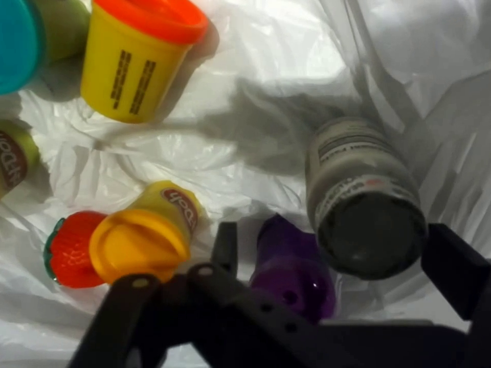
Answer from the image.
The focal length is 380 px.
is the dark-lidded jar thinner than 100mm across
A) Yes B) No
-> A
Distance of the dark-lidded jar from the lens?
A) 150mm B) 271mm
-> A
